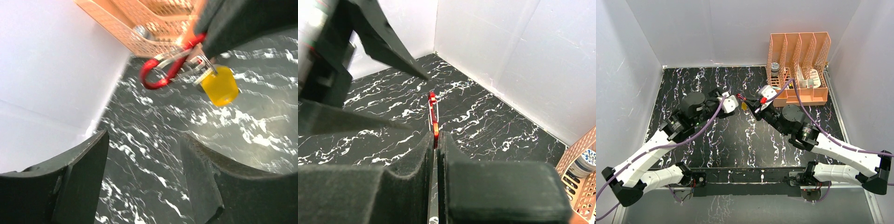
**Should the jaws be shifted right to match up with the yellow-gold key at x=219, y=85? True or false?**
true

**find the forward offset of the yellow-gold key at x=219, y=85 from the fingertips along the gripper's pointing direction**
15 mm

